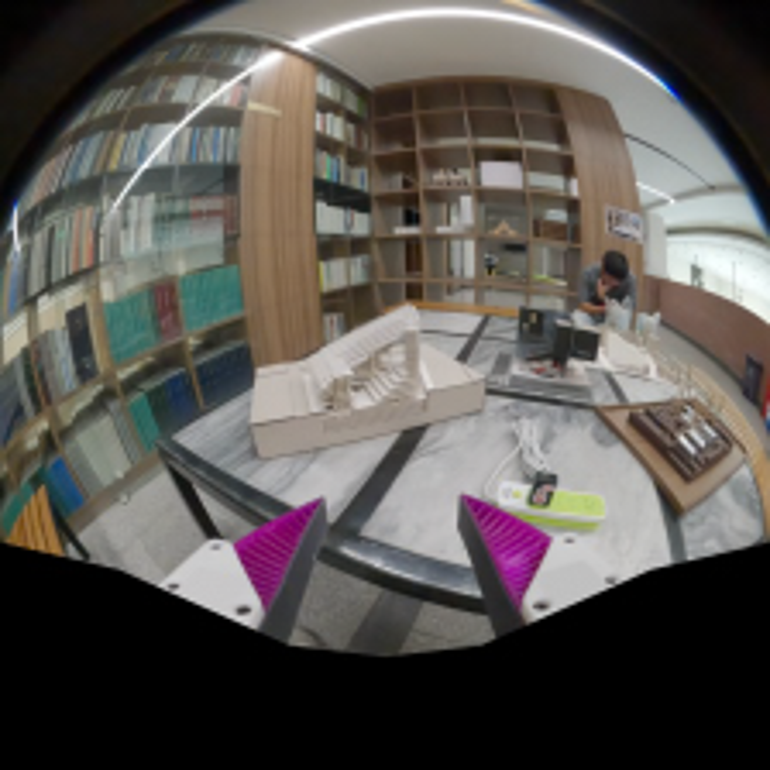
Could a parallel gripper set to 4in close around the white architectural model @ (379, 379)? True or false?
False.

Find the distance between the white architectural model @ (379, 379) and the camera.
~26.9in.

